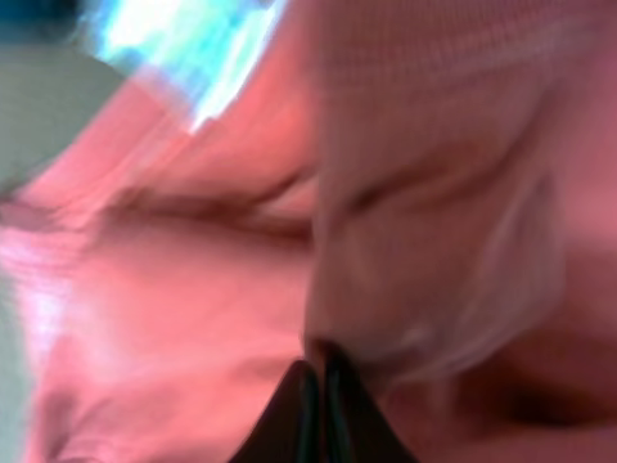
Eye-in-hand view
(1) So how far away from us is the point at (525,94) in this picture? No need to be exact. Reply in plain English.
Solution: The point at (525,94) lies at roughly 10 cm from the camera.
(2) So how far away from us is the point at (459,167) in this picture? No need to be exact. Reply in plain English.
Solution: The point at (459,167) lies at roughly 11 cm from the camera.
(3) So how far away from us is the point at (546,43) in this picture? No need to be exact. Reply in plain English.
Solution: The point at (546,43) lies at roughly 10 cm from the camera.
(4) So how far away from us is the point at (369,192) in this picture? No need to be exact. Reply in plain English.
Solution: The point at (369,192) lies at roughly 12 cm from the camera.
